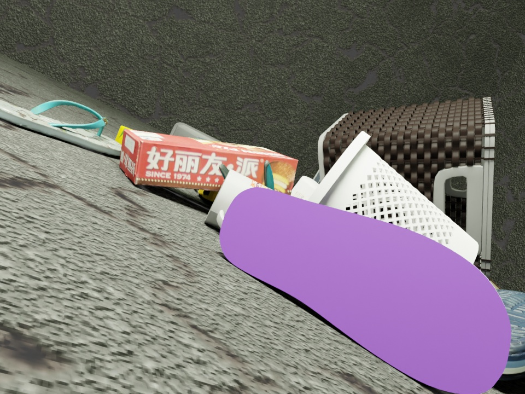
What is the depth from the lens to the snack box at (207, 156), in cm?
72.7
